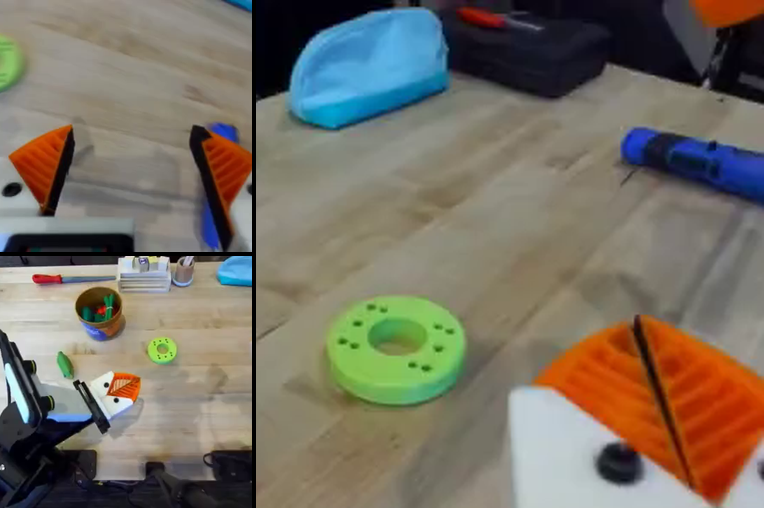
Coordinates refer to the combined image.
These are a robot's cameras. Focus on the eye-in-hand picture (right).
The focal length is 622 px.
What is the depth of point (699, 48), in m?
1.94
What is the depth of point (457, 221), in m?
0.55
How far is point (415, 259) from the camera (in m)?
0.50
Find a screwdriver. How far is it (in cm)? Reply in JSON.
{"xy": [723, 168], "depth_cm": 61.5}
